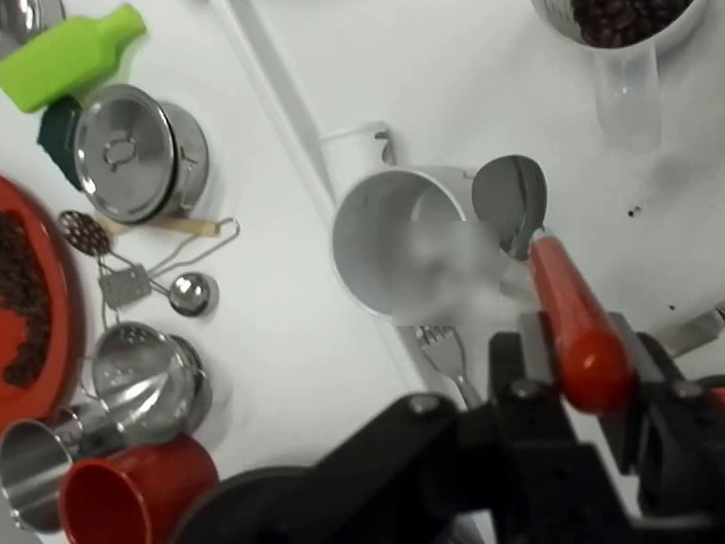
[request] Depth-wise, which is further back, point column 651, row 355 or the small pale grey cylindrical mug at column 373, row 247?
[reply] The small pale grey cylindrical mug at column 373, row 247, I'd say.
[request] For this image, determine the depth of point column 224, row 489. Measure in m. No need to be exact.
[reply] I'd say 0.50 m.
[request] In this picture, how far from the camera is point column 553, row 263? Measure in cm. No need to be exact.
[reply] That's 20 cm.
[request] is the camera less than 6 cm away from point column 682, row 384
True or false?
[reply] false
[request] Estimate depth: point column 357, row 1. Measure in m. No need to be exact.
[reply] Approximately 0.46 m.
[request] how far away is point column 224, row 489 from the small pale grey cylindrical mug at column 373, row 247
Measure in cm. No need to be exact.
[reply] Looks like 22 cm.
